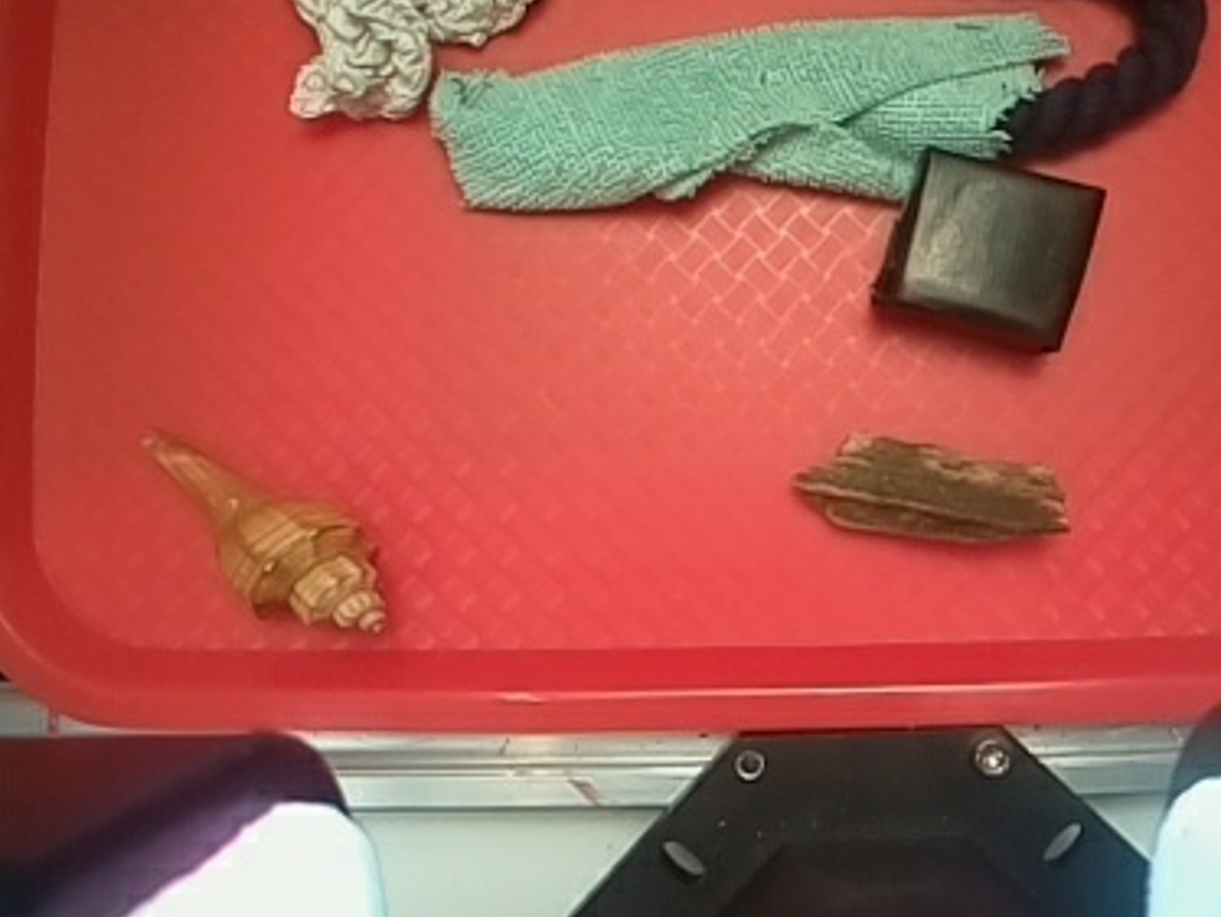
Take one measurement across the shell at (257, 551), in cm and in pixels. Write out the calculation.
Actual size ≈ 2.4 cm
Opposite edges: (239, 594), (280, 501)
Apparent size = √((280 - 239)² + (594 - 501)²) = 102 px
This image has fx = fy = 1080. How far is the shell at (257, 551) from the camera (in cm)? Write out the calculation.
Depth = focal length · actual size / apparent size = 1080 · 2.4 / 102 = 25.4 cm
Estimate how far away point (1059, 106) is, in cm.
26.4
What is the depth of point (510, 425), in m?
0.275
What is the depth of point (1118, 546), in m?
0.268
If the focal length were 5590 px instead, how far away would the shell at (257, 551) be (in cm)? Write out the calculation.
Depth = focal length · actual size / apparent size = 5590 · 2.4 / 102 = 131.5 cm
